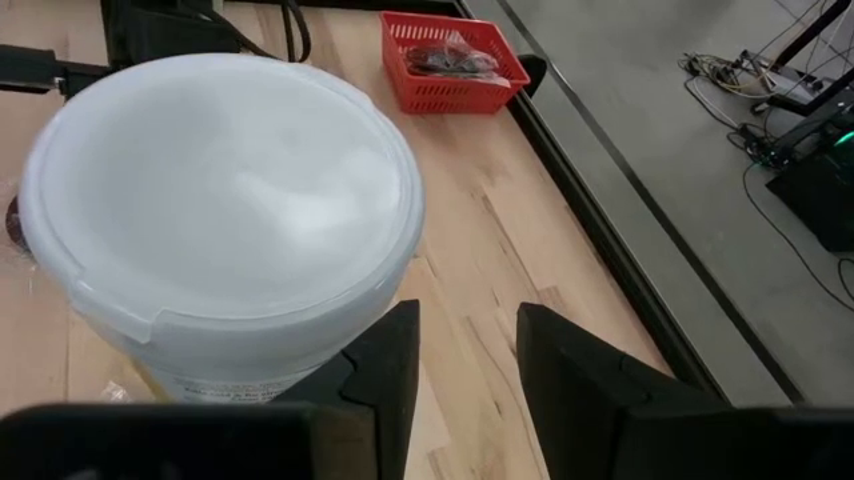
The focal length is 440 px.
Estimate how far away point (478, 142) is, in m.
0.495
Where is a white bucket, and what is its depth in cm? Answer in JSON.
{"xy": [219, 200], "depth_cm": 12.1}
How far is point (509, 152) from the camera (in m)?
0.500
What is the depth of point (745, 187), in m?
2.318
